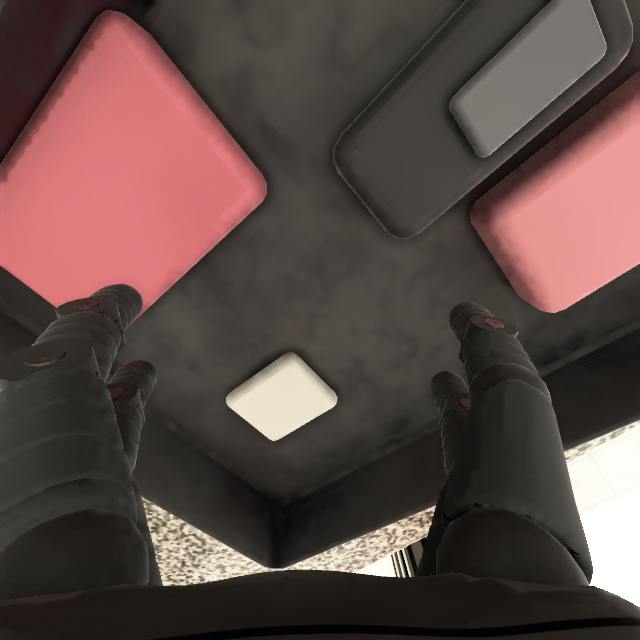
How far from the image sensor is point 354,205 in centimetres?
17.9

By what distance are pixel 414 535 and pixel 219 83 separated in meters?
0.475

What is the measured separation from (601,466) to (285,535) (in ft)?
7.021

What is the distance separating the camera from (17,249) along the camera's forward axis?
160 mm

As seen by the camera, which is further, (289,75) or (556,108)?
(289,75)

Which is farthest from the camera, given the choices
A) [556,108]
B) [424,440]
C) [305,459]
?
[305,459]

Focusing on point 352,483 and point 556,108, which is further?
point 352,483

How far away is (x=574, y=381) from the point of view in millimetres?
215

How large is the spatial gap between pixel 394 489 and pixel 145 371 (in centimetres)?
21.7

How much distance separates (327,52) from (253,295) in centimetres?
14.1

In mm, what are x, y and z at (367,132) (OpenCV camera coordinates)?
(22, -85, 133)

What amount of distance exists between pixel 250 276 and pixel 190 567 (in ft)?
1.308

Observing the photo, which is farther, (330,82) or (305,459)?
(305,459)

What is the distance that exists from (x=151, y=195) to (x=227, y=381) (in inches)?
5.81

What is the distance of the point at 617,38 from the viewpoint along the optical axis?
11.7 cm

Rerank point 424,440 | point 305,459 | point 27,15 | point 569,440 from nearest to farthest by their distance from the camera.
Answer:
point 27,15 → point 569,440 → point 424,440 → point 305,459

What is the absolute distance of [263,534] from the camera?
10.88 inches

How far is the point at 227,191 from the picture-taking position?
14.6cm

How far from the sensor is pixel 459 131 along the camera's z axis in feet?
0.433

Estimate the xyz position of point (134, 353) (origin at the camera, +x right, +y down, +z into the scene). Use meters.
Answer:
(-0.145, 0.026, 0.229)

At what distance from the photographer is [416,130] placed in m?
0.132

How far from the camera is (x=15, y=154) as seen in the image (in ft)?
0.460

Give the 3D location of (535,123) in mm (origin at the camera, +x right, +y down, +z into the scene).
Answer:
(97, -88, 131)
